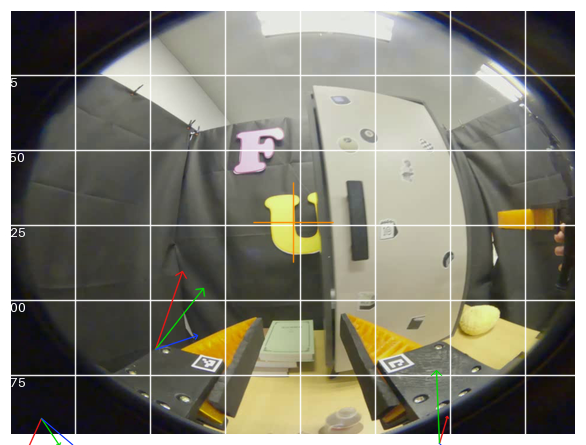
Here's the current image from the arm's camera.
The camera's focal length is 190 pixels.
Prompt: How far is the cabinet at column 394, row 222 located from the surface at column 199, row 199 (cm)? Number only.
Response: 97.8

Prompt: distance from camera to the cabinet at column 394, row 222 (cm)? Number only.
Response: 35.3

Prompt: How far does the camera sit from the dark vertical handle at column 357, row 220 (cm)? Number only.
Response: 34.4

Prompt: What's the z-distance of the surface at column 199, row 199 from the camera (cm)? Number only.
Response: 96.8

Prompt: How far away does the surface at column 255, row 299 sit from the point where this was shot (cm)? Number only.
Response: 88.6

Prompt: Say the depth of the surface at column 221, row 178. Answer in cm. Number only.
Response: 100.1

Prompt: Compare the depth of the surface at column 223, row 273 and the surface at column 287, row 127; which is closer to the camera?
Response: surface at column 223, row 273

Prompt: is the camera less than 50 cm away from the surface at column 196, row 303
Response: no

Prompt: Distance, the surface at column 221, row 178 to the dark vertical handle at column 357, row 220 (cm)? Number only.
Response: 89.5

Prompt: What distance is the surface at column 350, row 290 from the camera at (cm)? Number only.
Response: 33.9

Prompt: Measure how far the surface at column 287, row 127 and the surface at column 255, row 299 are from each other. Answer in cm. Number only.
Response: 116.7

